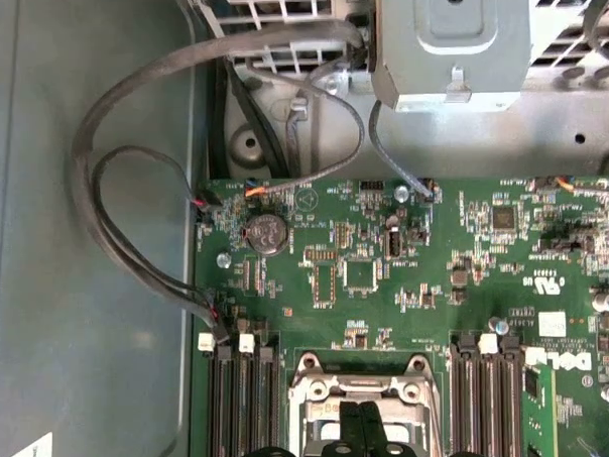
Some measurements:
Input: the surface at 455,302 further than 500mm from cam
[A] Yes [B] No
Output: B
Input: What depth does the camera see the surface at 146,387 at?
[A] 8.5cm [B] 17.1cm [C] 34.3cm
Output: B
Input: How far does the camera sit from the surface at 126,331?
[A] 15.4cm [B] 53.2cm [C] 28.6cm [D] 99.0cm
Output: A
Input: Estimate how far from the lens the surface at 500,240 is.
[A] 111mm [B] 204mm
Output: B
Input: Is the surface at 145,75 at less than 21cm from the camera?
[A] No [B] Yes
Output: B
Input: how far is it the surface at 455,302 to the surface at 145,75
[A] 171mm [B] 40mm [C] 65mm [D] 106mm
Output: A
